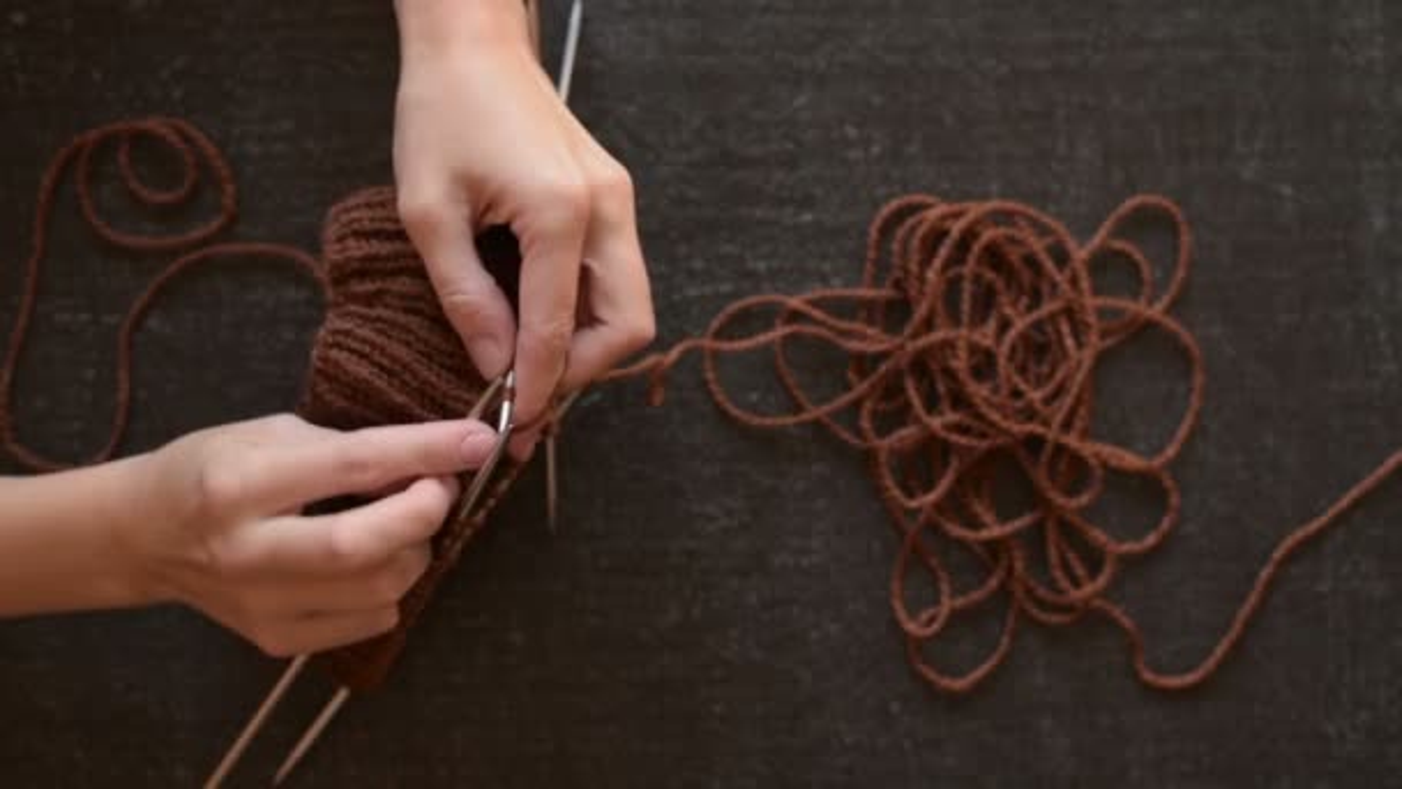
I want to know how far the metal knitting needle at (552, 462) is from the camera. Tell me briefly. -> The metal knitting needle at (552, 462) sits about 0.851 metres away.
